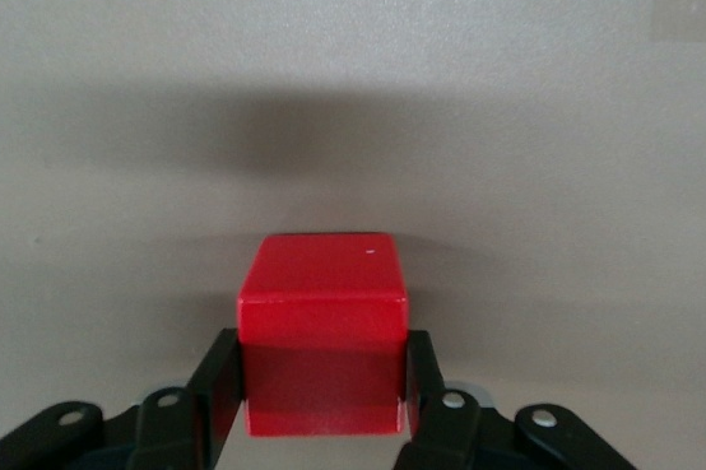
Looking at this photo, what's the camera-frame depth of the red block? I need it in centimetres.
14.5 centimeters
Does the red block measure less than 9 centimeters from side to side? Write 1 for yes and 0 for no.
1
